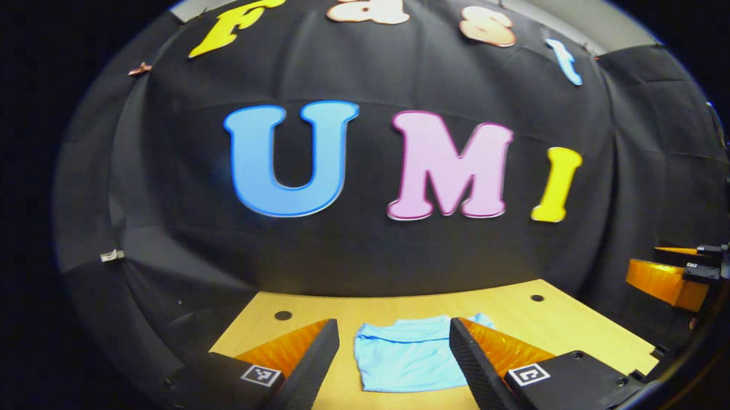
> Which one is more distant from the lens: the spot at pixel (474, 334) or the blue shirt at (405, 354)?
the blue shirt at (405, 354)
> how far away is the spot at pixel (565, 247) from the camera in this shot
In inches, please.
approximately 23.1 inches
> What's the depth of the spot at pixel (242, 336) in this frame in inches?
approximately 17.3 inches
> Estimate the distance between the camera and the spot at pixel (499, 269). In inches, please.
approximately 24.5 inches
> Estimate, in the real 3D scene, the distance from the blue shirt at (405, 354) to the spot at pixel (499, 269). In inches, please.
approximately 17.3 inches
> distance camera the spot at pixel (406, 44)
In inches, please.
approximately 18.6 inches
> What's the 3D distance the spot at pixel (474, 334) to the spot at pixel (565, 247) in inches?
approximately 32.7 inches
